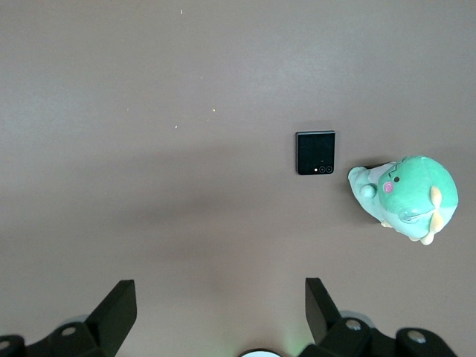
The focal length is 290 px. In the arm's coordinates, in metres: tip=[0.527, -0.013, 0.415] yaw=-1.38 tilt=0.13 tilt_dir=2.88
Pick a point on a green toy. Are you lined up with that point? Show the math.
Green toy: pixel (410, 193)
Going straight down, the gripper lands at: (244, 160)
Error right in the image: about 0.240 m
Error up in the image: about -0.021 m
Image right, in the arm's axes = (cos(yaw), sin(yaw)) = (cos(-1.38), sin(-1.38)) = (0.190, -0.982)
Image up, in the arm's axes = (-sin(yaw), cos(yaw)) = (0.982, 0.190)
Move = error right * image right + error up * image up = 0.240 * (0.190, -0.982) + (-0.021) * (0.982, 0.190) = (0.025, -0.240) m
Goal = tip + move = (0.527, -0.013) + (0.025, -0.240) = (0.552, -0.253) m
Distance to move = sqrt(0.025^2 + (-0.240)^2) = 0.241 m
Lined up (within 0.02 m)? 0.241 >= 0.02, so no
